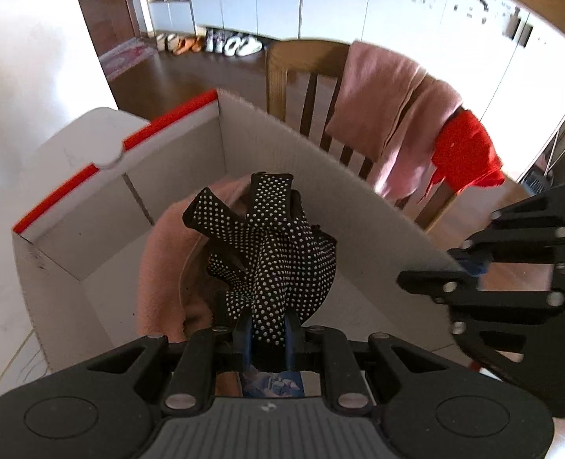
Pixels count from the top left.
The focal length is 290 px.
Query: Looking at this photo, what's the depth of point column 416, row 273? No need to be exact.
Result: Point column 416, row 273 sits about 16 cm away.
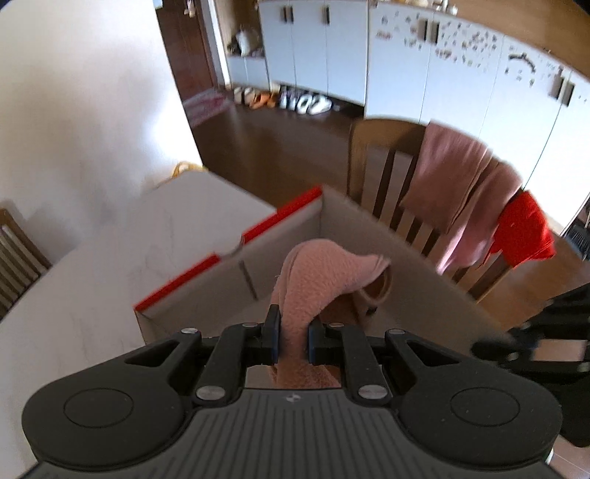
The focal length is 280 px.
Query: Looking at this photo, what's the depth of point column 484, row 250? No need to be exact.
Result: Point column 484, row 250 sits about 46 cm away.
